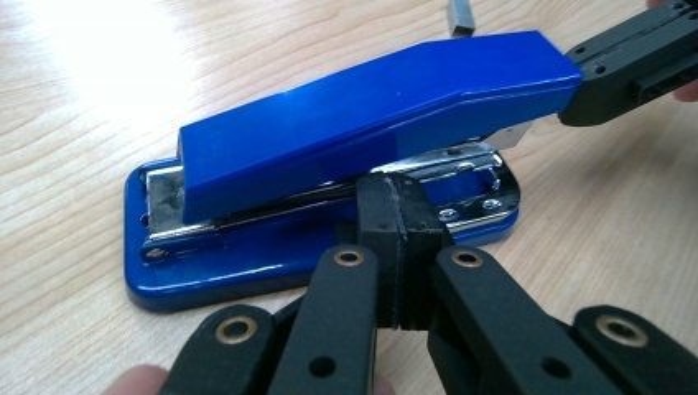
Q1. What's the z-distance of the spot at [379, 139] from the camera (centimetres)? No need to be exact. Just the number.
A1. 9

Q2. The spot at [46, 53] or the spot at [649, 66], which one's closer?
A2. spot at [649, 66]

Q3. How much farther into the scene does the spot at [330, 38] lie than the spot at [550, 163] (centimetres)? No need to be exact. Just the number.
A3. 4

Q4. How far does the spot at [160, 46] lie from the point of view of this shot (centimetres)? No need to be exact. Just the number.
A4. 17

Q5. Along the viewing direction, how far away is the spot at [155, 218] (centimetres)? No need to be exact. Just the number.
A5. 10

